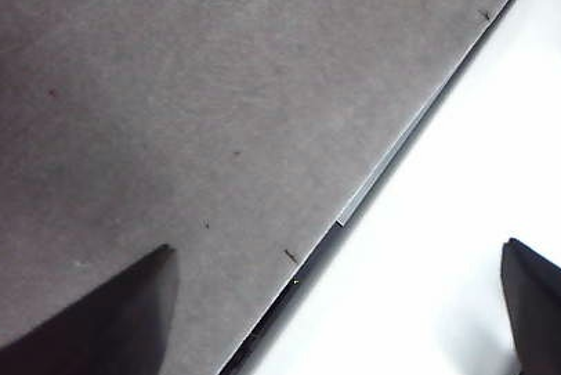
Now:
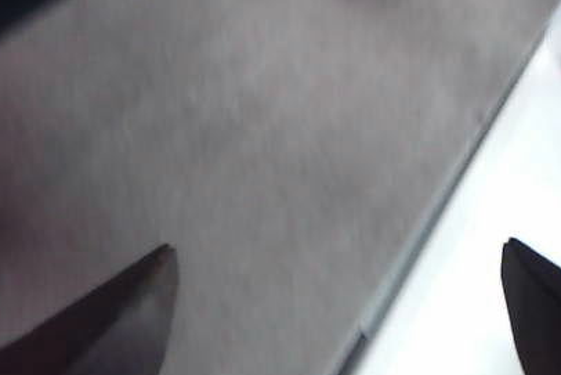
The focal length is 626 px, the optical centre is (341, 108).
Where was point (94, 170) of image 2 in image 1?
[81, 25]
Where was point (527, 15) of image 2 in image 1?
out of view
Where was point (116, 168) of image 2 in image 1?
[104, 24]
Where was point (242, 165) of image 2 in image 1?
[237, 36]
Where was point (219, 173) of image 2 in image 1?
[212, 42]
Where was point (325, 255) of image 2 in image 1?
[317, 134]
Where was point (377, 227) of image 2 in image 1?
[372, 112]
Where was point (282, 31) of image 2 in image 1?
out of view
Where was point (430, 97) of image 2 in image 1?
out of view
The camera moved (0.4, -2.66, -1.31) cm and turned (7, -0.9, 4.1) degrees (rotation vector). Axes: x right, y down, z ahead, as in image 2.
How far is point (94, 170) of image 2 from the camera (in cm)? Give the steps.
Match in image 1: (81, 25)
Lens distortion: small
With the camera's turn undone = (81, 25) rotated by (-7, 0.9, -4.1) degrees = (92, 120)
Parallax in y = 120 - 170 = -50 px
Pixels from centre = 120 - 108 = 12 px
Depth = (focal length * move down - pixels from centre * move ahead) / parallax = (626 * (-2.66) - 12 * (-1.31)) / (-50) = (-1665.16 - (-15.72)) / (-50) = -1649.44 / (-50) = 33.0 cm
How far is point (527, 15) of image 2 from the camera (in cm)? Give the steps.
Match in image 1: out of view, so can't triangulate
Depth ≈ 52.8 cm
